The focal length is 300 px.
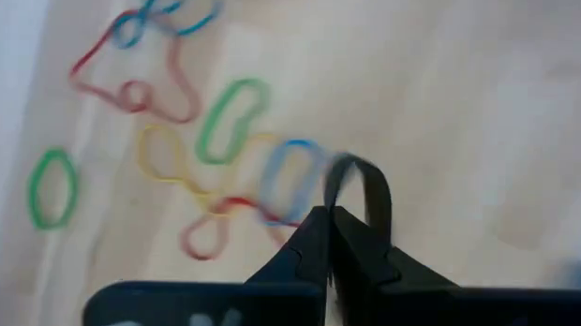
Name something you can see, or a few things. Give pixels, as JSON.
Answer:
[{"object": "black rubber band", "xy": [362, 186]}]

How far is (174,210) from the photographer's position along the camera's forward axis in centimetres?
24.6

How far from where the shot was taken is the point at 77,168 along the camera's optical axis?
0.250 m

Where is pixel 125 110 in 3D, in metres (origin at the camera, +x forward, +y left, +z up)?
(0.238, 0.131, 0.042)

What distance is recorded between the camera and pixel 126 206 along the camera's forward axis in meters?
0.250

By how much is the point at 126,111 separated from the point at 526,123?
0.294 meters

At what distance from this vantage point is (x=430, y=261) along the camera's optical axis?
0.750 feet

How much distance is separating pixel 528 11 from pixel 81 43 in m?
0.320

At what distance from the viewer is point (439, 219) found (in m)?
0.223

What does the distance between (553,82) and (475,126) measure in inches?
2.19

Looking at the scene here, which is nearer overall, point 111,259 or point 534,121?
point 534,121

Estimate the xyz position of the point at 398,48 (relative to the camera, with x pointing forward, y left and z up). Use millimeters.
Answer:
(210, -75, 80)

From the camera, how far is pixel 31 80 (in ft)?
0.796

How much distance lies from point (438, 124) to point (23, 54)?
323mm

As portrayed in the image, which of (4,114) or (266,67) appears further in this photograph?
(4,114)

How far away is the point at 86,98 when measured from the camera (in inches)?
9.46

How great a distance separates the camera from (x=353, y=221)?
0.091m
